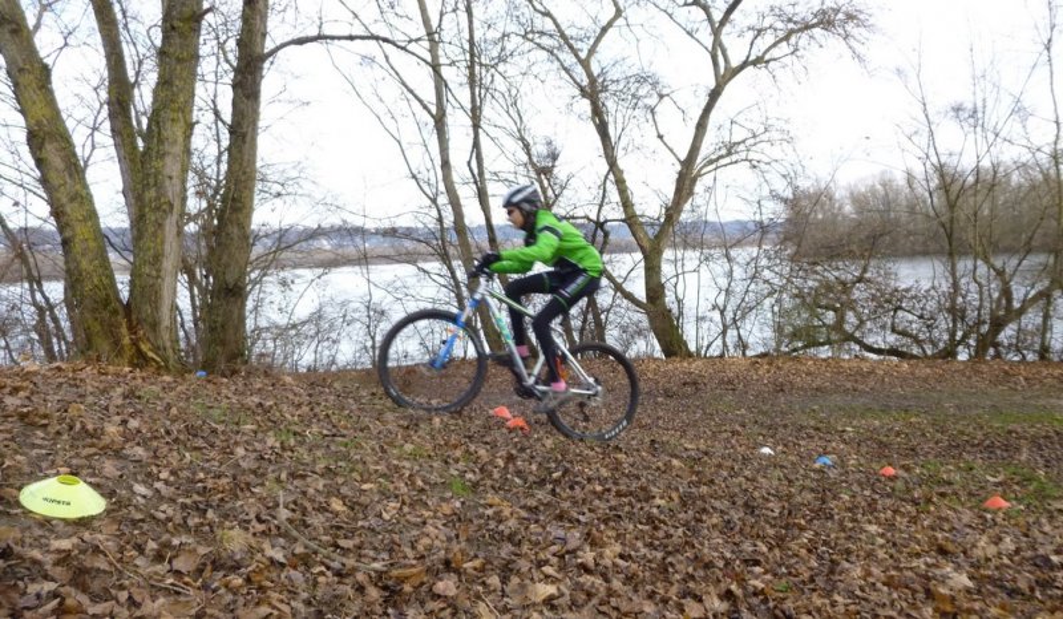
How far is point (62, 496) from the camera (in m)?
3.357
